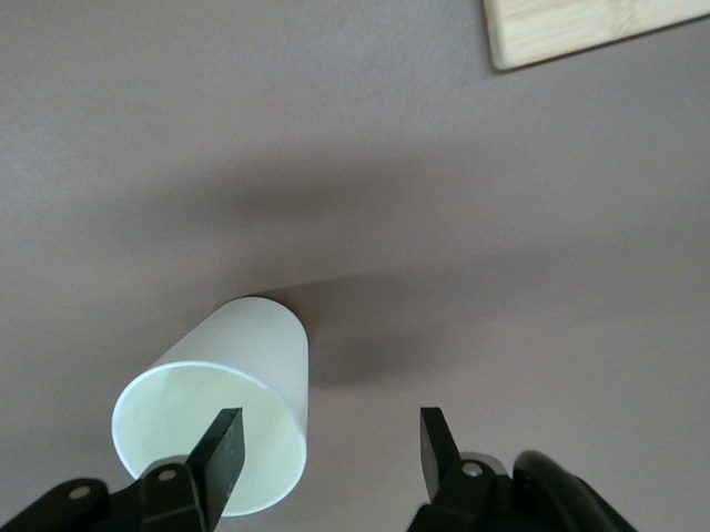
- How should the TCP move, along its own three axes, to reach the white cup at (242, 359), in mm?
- Left by 34 mm, up by 23 mm and forward by 8 mm
